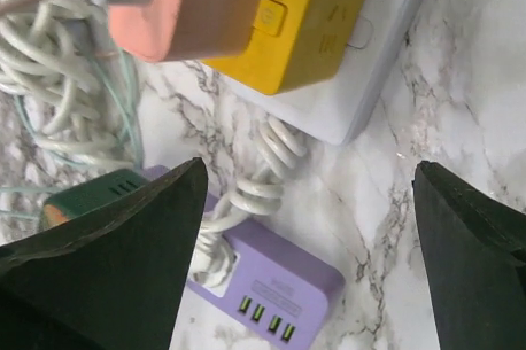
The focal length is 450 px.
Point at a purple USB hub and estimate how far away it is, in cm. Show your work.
Pixel: (284, 292)
Edges: (243, 322), (295, 245)
Size in pixels = √((295 − 243)² + (322 − 245)²) = 93 px
Actual size ≈ 5.6 cm
Depth = focal length × actual size ÷ size in pixels = 450 × 5.6 ÷ 93 = 27.1 cm
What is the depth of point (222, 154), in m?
0.301
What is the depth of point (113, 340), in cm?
8.5
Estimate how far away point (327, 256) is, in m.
0.289
